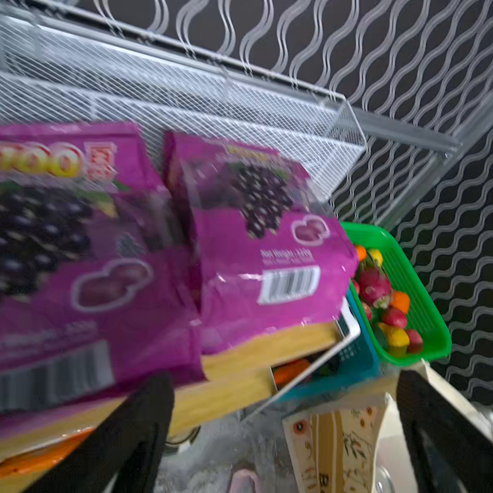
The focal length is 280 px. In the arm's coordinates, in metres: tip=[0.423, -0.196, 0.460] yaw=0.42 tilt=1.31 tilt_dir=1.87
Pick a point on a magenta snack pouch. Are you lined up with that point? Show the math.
Magenta snack pouch: pixel (48, 307)
Spot straight below the gripper: (237, 430)
Gap right in the image: about -0.095 m
Gap up in the image: about 0.037 m
Image right, in the arm's axes = (cos(yaw), sin(yaw)) = (cos(0.42), sin(0.42)) = (0.913, 0.408)
Image up, in the arm's axes = (-sin(yaw), cos(yaw)) = (-0.408, 0.913)
Move = gap right * image right + gap up * image up = -0.095 * (0.913, 0.408) + 0.037 * (-0.408, 0.913) = (-0.102, -0.005) m
New position = tip + move = (0.423, -0.196) + (-0.102, -0.005) = (0.321, -0.201) m
Distance to move = sqrt((-0.102)^2 + (-0.005)^2) = 0.102 m
Lined up (within 0.02 m)? 0.102 >= 0.02, so no
